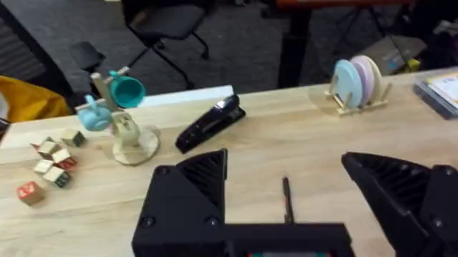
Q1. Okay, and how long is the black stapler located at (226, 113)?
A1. 0.172 m

